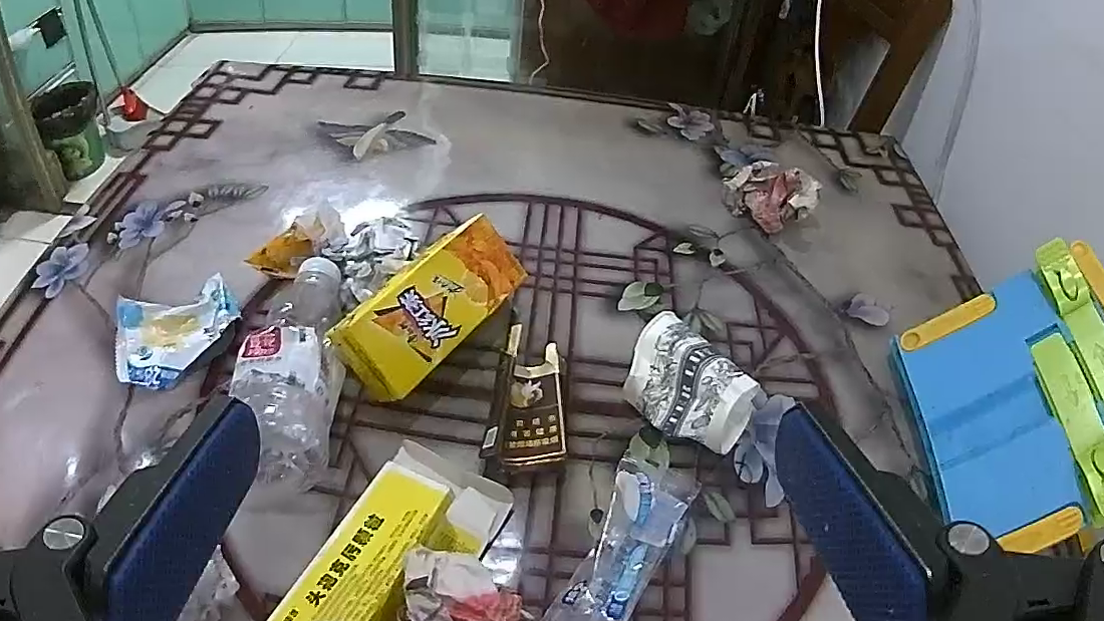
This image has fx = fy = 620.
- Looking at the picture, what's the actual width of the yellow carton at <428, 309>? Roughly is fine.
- Approximately 6 cm.
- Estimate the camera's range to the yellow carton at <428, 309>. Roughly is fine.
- Approximately 38 cm.
